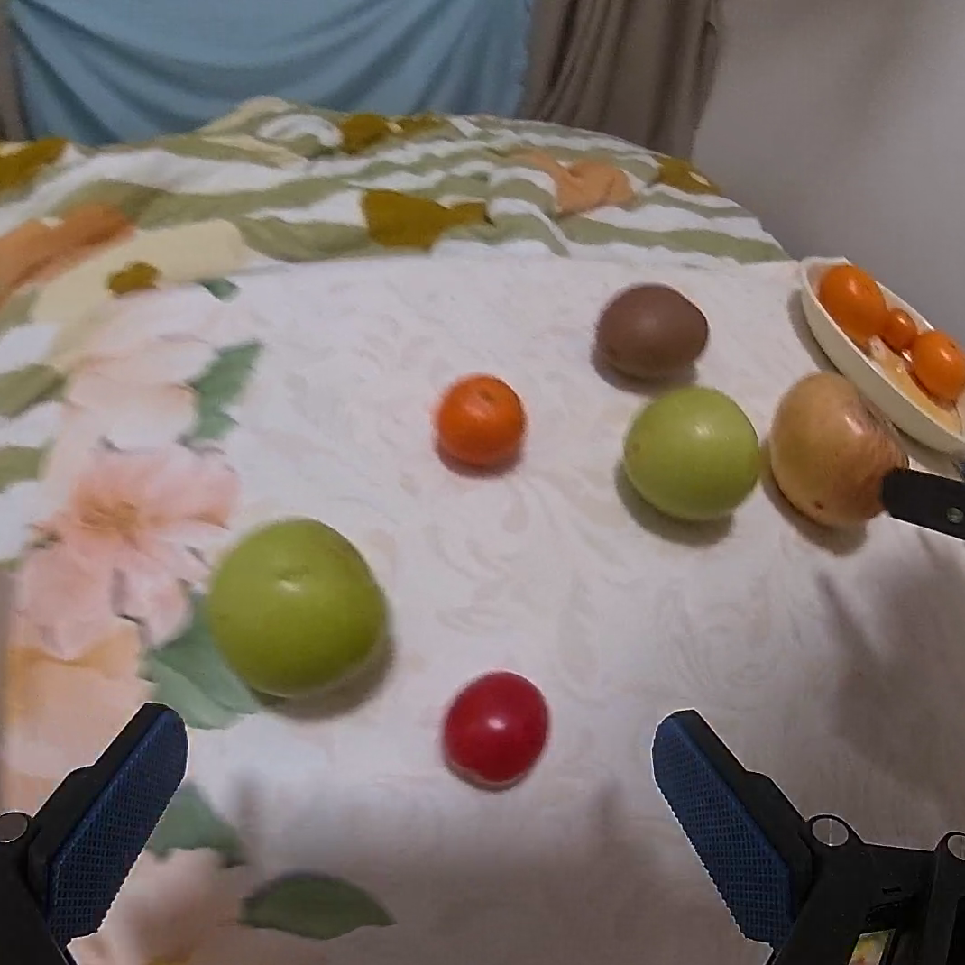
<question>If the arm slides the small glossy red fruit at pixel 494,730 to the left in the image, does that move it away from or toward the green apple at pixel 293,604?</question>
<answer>Toward.</answer>
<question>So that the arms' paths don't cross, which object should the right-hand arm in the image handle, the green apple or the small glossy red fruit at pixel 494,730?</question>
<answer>The small glossy red fruit.</answer>
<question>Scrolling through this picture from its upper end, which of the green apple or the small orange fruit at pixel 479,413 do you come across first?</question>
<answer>The small orange fruit.</answer>
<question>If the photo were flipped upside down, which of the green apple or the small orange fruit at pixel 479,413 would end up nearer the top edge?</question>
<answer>The green apple.</answer>
